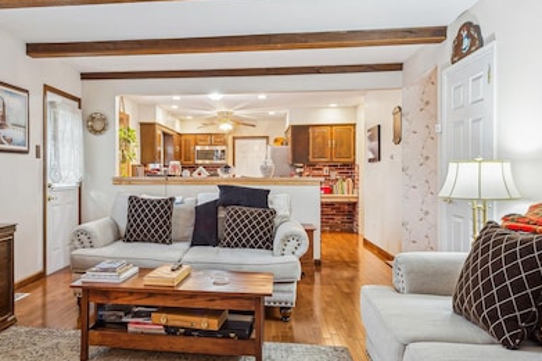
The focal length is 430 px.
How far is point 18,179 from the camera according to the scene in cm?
392

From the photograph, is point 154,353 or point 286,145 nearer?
point 154,353

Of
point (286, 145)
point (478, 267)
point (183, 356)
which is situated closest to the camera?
point (478, 267)

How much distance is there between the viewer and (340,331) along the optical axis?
126 inches

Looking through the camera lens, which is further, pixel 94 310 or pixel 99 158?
pixel 99 158

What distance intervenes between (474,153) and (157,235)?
2.76m

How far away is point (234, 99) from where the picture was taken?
23.9ft

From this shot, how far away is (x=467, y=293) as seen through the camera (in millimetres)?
2000

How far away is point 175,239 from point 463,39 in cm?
302

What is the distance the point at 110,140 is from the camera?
544 centimetres

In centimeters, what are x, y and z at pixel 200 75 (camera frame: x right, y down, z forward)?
(-92, -134, 544)

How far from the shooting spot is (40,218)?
171 inches

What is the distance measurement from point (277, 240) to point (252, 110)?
527 centimetres

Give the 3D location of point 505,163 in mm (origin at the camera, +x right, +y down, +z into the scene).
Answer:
(1437, -108, 2915)

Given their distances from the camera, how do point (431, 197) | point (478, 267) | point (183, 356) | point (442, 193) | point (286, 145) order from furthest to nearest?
point (286, 145) → point (431, 197) → point (442, 193) → point (183, 356) → point (478, 267)

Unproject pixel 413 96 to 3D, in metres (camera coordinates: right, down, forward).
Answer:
(1.57, -0.94, 5.11)

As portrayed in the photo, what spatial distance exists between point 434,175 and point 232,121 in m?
4.00

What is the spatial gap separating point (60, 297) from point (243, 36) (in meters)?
3.00

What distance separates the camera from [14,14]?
336 centimetres

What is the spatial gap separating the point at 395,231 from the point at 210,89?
2.98 metres

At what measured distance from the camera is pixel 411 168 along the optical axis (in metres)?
5.18

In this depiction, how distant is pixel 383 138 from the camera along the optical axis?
651 centimetres
